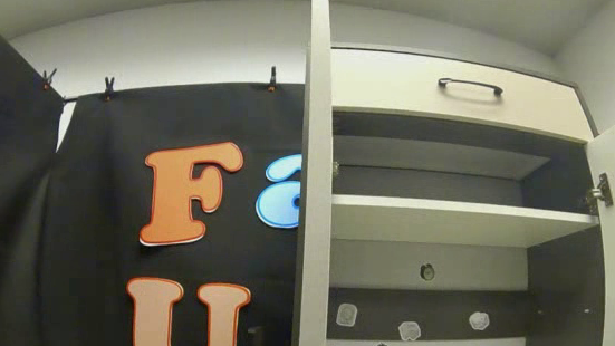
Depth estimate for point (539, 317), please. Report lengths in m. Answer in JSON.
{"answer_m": 0.596}
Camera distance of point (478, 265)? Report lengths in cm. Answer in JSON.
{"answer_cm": 70.1}
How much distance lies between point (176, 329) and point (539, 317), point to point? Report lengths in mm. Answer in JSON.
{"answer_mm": 871}
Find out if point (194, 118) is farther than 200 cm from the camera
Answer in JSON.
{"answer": false}
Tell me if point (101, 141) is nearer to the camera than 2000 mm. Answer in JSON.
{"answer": true}
